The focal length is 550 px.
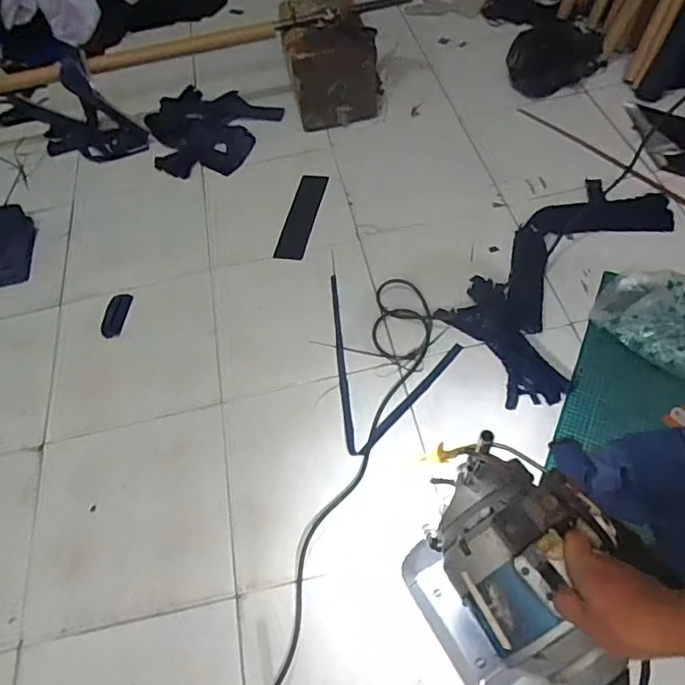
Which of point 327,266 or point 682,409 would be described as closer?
point 682,409

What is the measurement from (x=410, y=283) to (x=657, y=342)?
1.736 feet

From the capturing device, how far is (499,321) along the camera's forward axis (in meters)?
1.24

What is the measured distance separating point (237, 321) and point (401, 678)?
0.81 metres

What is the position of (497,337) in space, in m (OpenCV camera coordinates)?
(0.344, -0.012, 1.217)

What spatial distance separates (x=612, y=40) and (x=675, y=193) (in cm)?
64.9

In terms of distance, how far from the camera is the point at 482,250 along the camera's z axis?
1359 mm

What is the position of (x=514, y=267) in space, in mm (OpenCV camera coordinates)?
(407, -177, 1303)

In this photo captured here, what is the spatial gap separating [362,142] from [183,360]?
82.6 centimetres

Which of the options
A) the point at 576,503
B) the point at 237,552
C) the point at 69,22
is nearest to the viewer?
the point at 576,503

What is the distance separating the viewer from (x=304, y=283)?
1357mm

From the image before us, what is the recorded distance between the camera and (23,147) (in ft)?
5.57

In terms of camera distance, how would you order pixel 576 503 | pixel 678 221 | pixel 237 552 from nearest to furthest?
pixel 576 503
pixel 237 552
pixel 678 221

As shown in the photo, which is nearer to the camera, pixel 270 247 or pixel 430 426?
pixel 430 426

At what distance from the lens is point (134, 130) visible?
5.311 ft

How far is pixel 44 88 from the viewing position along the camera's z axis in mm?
1779

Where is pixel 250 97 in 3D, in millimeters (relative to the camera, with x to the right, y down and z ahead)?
(-284, -760, 1704)

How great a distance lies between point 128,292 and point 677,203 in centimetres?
137.3

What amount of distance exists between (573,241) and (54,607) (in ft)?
4.45

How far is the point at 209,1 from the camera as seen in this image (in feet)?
6.67

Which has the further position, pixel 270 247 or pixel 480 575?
pixel 270 247

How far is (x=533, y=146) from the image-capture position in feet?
5.05

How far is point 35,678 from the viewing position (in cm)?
93.4
